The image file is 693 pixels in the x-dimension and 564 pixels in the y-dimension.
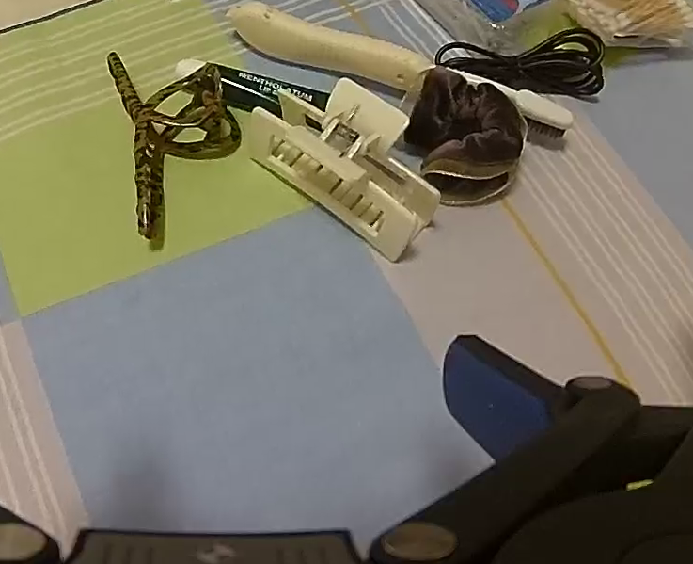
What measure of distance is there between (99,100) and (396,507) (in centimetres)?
23.5

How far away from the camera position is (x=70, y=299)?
277mm

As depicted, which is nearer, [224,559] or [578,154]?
[224,559]

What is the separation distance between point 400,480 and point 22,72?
27.2 centimetres

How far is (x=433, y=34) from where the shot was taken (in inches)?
14.35

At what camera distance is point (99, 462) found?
250 mm

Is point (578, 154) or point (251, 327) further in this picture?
point (578, 154)

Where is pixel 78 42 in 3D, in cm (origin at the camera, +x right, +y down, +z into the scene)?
(-14.2, -12.6, 33.8)

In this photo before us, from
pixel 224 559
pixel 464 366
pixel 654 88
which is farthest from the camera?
pixel 654 88

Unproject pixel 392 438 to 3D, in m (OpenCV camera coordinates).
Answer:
(0.019, 0.061, 0.269)

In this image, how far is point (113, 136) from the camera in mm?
315

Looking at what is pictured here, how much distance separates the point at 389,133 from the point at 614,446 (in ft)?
0.671

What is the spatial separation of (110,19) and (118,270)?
0.155 meters

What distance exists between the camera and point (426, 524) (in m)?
0.071

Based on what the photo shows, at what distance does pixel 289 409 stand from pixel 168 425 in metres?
0.047

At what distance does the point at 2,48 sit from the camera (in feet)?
1.082

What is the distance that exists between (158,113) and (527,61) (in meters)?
0.187

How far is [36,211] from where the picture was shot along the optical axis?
292mm

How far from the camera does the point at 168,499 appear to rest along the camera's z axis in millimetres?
249

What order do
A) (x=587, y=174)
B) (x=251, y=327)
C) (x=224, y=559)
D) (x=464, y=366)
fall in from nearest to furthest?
(x=224, y=559) → (x=464, y=366) → (x=251, y=327) → (x=587, y=174)

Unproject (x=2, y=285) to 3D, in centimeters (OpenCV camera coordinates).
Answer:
(-14.6, 0.5, 27.5)

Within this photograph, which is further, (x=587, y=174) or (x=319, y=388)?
(x=587, y=174)

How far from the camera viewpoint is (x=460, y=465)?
0.267 meters
